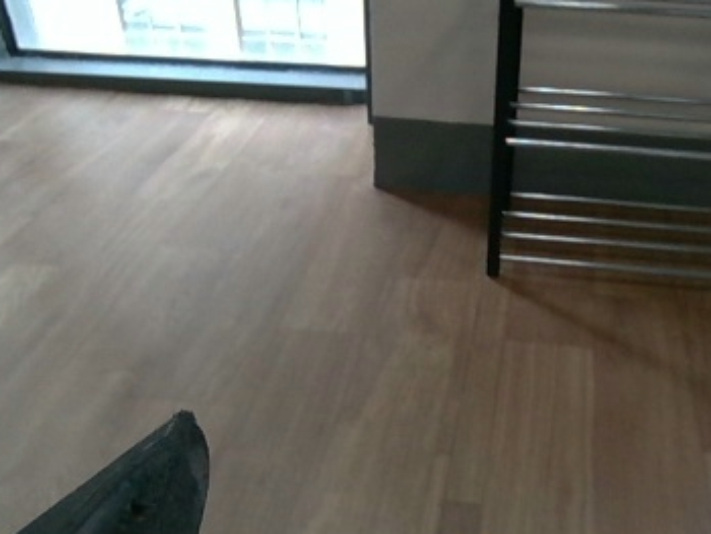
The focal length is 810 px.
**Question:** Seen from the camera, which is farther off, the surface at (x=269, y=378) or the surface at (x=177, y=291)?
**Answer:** It would be the surface at (x=177, y=291).

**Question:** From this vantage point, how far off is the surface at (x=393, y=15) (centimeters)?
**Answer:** Roughly 112.8 centimeters from the viewpoint.

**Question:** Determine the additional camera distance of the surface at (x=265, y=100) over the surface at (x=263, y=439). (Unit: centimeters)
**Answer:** Roughly 84.6 centimeters.

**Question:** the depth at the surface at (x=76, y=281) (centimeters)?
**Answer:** Roughly 110.7 centimeters from the viewpoint.

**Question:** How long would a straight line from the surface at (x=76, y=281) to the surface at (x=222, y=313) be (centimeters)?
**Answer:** That's roughly 22.5 centimeters.

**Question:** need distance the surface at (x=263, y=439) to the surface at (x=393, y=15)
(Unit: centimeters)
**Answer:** Best guess: 62.2 centimeters.

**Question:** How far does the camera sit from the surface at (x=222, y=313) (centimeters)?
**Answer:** The depth is 101.3 centimeters.

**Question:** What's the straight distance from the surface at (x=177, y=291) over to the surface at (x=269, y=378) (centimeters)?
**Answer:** That's roughly 23.6 centimeters.

